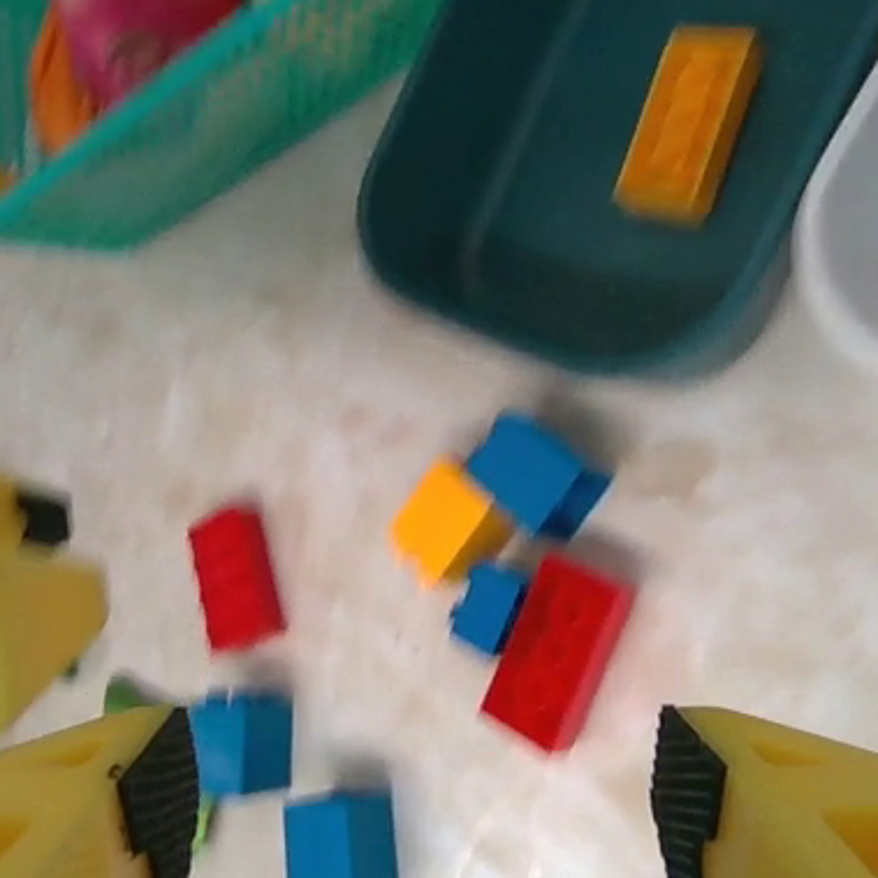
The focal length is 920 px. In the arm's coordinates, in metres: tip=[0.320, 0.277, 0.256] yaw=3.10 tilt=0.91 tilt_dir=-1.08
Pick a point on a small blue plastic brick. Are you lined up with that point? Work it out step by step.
Small blue plastic brick: at (341, 832)
Where the gripper would land if lowered vertically: (842, 700)
Gap right in the image ≈ -0.177 m
Gap up in the image ≈ -0.047 m
Image right, in the arm's axes = (cos(yaw), sin(yaw)) = (cos(3.10), sin(3.10)) = (-0.999, 0.042)
Image up, in the arm's axes = (-sin(yaw), cos(yaw)) = (-0.042, -0.999)
Move = gap right · image right + gap up · image up = -0.177 · (-0.999, 0.042) + (-0.047) · (-0.042, -0.999) = (0.179, 0.040) m
Target = tip + move = (0.320, 0.277) + (0.179, 0.040) = (0.499, 0.317) m
Distance to move = √(0.179² + 0.040²) = 0.183 m
Lined up (within 0.02 m)? 0.183 ≥ 0.02, so no
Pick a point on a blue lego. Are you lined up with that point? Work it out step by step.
Blue lego: at (531, 473)
Where the gripper would land if lowered vertically: (842, 700)
Gap right in the image ≈ -0.090 m
Gap up in the image ≈ 0.080 m
Image right, in the arm's axes = (cos(yaw), sin(yaw)) = (cos(3.10), sin(3.10)) = (-0.999, 0.042)
Image up, in the arm's axes = (-sin(yaw), cos(yaw)) = (-0.042, -0.999)
Move = gap right · image right + gap up · image up = -0.090 · (-0.999, 0.042) + 0.080 · (-0.042, -0.999) = (0.087, -0.084) m
Target = tip + move = (0.320, 0.277) + (0.087, -0.084) = (0.407, 0.193) m
Distance to move = √(0.087² + (-0.084)²) = 0.121 m
Lined up (within 0.02 m)? 0.121 ≥ 0.02, so no
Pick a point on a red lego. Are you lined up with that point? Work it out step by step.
Red lego: at (568, 628)
Where the gripper would land if lowered vertically: (842, 700)
Gap right in the image ≈ -0.084 m
Gap up in the image ≈ 0.025 m
Image right, in the arm's axes = (cos(yaw), sin(yaw)) = (cos(3.10), sin(3.10)) = (-0.999, 0.042)
Image up, in the arm's axes = (-sin(yaw), cos(yaw)) = (-0.042, -0.999)
Move = gap right · image right + gap up · image up = -0.084 · (-0.999, 0.042) + 0.025 · (-0.042, -0.999) = (0.083, -0.029) m
Target = tip + move = (0.320, 0.277) + (0.083, -0.029) = (0.403, 0.248) m
Distance to move = √(0.083² + (-0.029)²) = 0.088 m
Lined up (within 0.02 m)? 0.088 ≥ 0.02, so no
